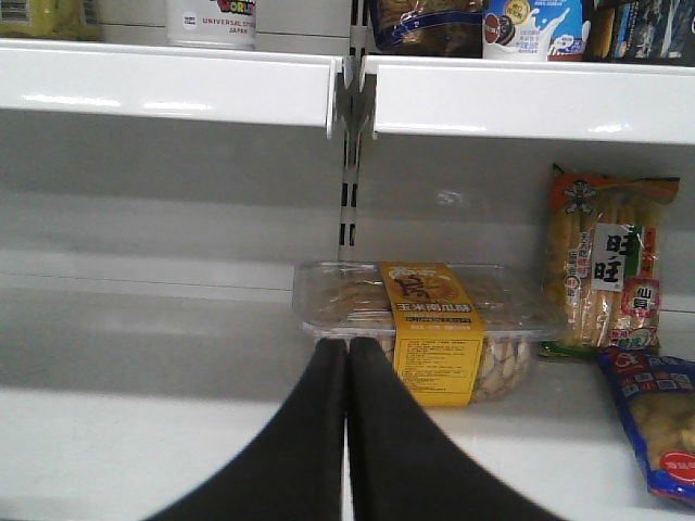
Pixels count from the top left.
Q: Check if the yellow label at (429, 327) is closer to camera than the spot at pixel (216, 367).
A: yes
Q: How far away does the spot at pixel (548, 93) sit from the point where this was shot? Report lengths in meters.
A: 0.223
Q: Measure how far the spot at pixel (101, 51) and the yellow label at (429, 327) are from each other. Report lengths in meters.
A: 0.302
Q: Which is closer to the camera if you compare the spot at pixel (434, 294) and the spot at pixel (29, 337)?
A: spot at pixel (434, 294)
Q: Is the spot at pixel (101, 51) further away from the camera than the spot at pixel (237, 433)?
A: no
Q: What's the camera's distance to the spot at pixel (260, 420)? Report lengths in meters.
A: 0.458
